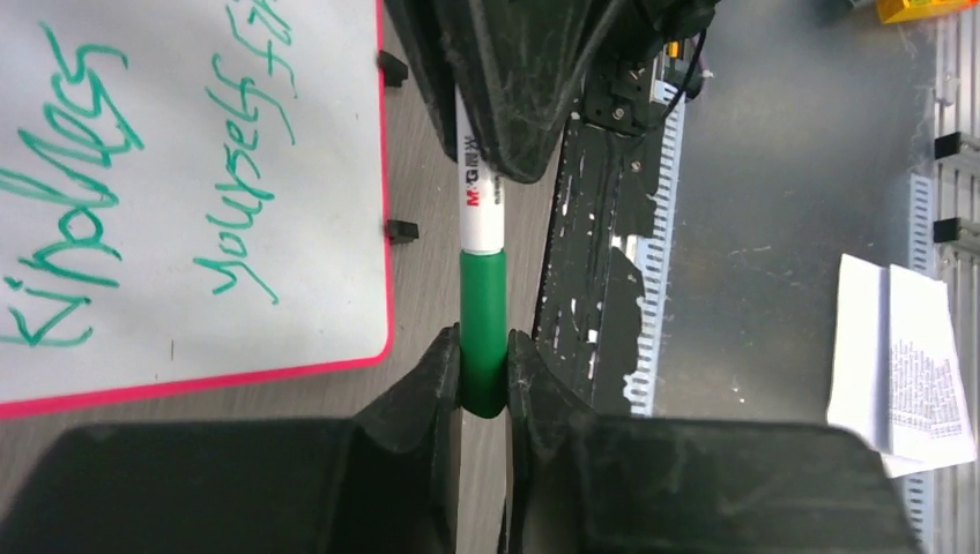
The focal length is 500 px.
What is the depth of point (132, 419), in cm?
35.3
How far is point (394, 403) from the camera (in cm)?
8.9
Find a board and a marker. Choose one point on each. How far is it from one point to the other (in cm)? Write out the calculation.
Board: at (195, 260), depth: about 24.3 cm
Marker: at (481, 187), depth: about 10.9 cm
Offset across the image: about 14.3 cm
Depth offset = 24.3 - 10.9 = 13.4 cm
Distance = sqrt(offset across the image^2 + depth offset^2) = sqrt(14.3^2 + 13.4^2) = 19.6 cm
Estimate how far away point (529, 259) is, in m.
0.462
